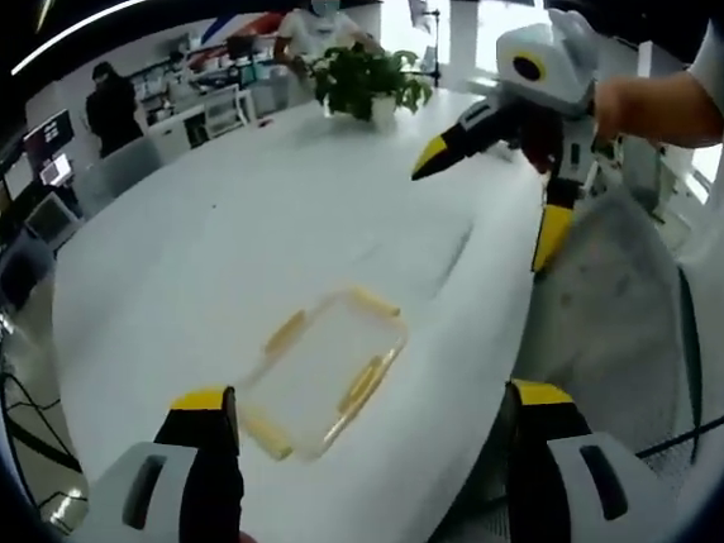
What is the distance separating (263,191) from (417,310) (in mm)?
404

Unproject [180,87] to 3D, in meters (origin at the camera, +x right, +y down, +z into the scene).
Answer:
(-2.689, -2.620, 2.532)

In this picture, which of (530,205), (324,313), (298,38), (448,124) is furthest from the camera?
(298,38)

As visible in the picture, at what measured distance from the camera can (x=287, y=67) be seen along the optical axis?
45.43 inches

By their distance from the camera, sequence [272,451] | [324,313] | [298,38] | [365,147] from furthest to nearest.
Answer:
[298,38] → [365,147] → [324,313] → [272,451]

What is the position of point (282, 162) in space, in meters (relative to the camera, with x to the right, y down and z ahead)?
(-0.202, -0.274, 0.621)

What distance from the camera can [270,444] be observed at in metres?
0.20

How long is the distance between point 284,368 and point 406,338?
0.13 meters

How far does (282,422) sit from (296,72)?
1.61 m

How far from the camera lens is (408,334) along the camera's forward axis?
0.28m

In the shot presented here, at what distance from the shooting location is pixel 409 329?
0.29m

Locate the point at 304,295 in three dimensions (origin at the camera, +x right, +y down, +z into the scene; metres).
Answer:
(-0.071, 0.030, 0.326)

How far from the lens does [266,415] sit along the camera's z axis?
0.731 feet

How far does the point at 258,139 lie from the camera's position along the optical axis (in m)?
0.80

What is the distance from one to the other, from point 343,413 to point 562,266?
1.103 ft

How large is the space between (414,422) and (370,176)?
463mm

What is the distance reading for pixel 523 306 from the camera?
294 millimetres

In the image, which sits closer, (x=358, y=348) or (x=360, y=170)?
(x=358, y=348)

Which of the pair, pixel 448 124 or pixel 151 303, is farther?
pixel 448 124

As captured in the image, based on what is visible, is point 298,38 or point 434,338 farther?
point 298,38

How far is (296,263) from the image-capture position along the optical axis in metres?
0.36

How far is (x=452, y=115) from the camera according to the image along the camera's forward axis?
3.048 feet

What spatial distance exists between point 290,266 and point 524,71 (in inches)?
13.69
